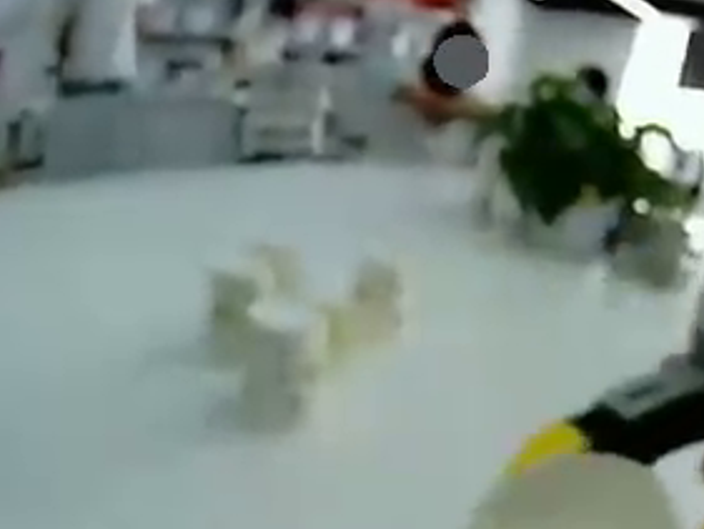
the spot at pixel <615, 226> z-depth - 0.886 m.
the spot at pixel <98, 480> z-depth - 0.297 m.
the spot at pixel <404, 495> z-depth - 0.318 m.
